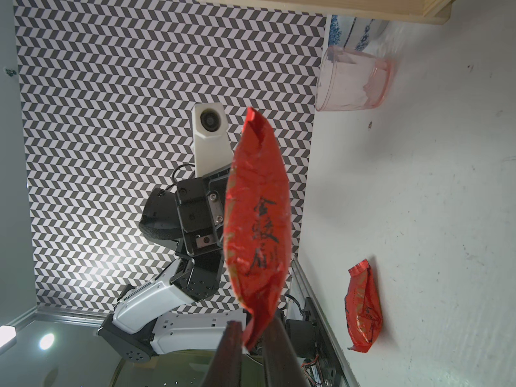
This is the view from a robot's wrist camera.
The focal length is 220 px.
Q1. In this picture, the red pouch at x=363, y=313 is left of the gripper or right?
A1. The side of the gripper that the red pouch at x=363, y=313 is on is the right.

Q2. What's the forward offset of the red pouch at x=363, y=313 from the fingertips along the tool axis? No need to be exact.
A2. Counting only the direction the gripper points, the red pouch at x=363, y=313 is ahead of the jaw tips by 4 inches.

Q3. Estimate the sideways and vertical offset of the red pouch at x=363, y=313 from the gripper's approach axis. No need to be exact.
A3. To line the gripper up with the red pouch at x=363, y=313 in its own frame, it should move 5 inches right and 5 inches down.

